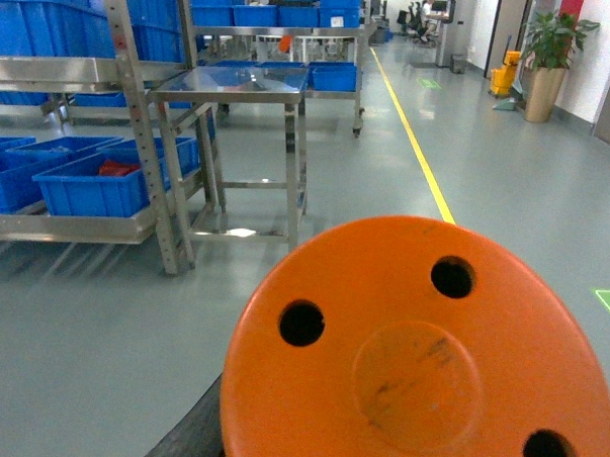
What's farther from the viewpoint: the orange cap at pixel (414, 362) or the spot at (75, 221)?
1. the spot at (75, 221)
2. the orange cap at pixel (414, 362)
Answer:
1.
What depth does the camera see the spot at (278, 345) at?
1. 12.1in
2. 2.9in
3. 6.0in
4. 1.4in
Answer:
2.
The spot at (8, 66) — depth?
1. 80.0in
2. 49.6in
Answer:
2.
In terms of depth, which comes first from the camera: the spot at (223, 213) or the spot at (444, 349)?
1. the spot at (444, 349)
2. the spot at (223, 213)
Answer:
1.
